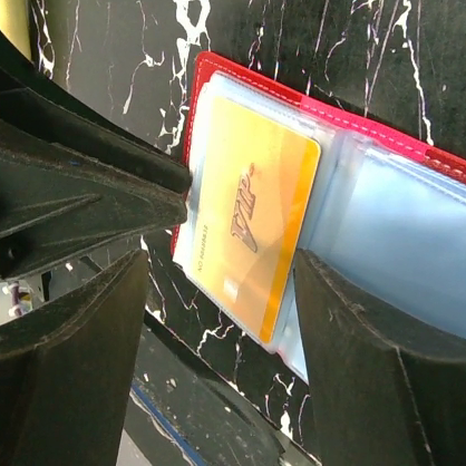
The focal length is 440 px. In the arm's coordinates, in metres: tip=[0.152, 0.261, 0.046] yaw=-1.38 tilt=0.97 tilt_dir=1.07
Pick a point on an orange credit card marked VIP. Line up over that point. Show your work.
Orange credit card marked VIP: pixel (252, 204)
Going straight down, the gripper lands at: (262, 245)
Error right in the image ≈ -0.005 m
Error up in the image ≈ 0.014 m
Image right, in the arm's axes = (cos(yaw), sin(yaw)) = (cos(-1.38), sin(-1.38)) = (0.190, -0.982)
Image up, in the arm's axes = (-sin(yaw), cos(yaw)) = (0.982, 0.190)
Move = error right × image right + error up × image up = -0.005 × (0.190, -0.982) + 0.014 × (0.982, 0.190) = (0.013, 0.008) m
Goal = tip + move = (0.152, 0.261) + (0.013, 0.008) = (0.165, 0.269) m
Length of the move = √(0.013² + 0.008²) = 0.015 m
Lined up already (within 0.02 m)? 0.015 < 0.02, so yes
